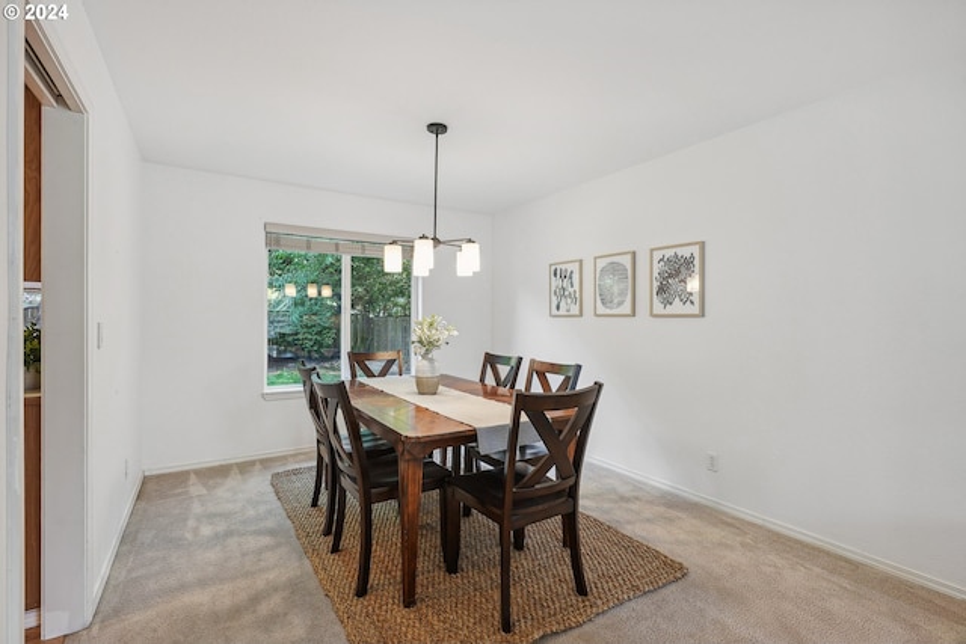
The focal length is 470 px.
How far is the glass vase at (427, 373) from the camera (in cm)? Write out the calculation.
Endpoints: (427, 355), (427, 395)
Real size: about 23.9 cm
Size in pixels = 395 - 355 = 40 px
Depth = focal length * real size / size in pixels = 470 * 23.9 / 40 = 280.8 cm
